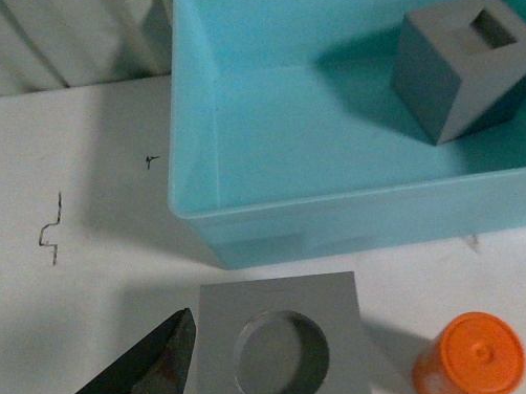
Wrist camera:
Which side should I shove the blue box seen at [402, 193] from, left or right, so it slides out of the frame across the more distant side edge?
Right.

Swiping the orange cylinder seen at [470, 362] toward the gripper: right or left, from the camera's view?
Left.

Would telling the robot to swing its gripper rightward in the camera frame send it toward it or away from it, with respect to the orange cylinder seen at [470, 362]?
Toward it.

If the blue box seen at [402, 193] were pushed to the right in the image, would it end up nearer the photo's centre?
No.

